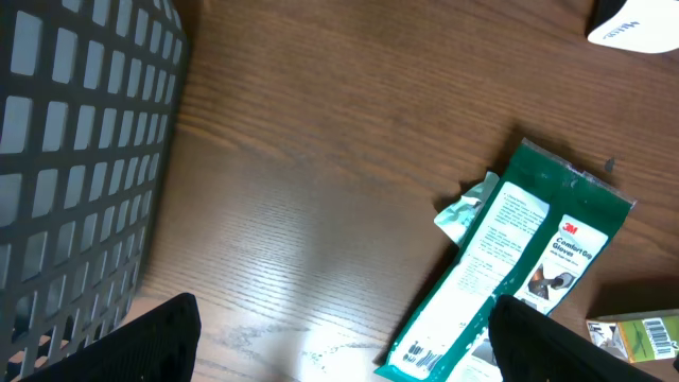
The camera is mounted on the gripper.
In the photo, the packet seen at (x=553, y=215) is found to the right of the gripper.
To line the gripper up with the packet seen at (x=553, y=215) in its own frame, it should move 0.21 m to the right and 0.10 m down.
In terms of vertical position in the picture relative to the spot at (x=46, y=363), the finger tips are further up.
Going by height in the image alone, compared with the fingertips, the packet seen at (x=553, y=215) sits higher.
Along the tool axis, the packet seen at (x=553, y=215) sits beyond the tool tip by 0.22 m.
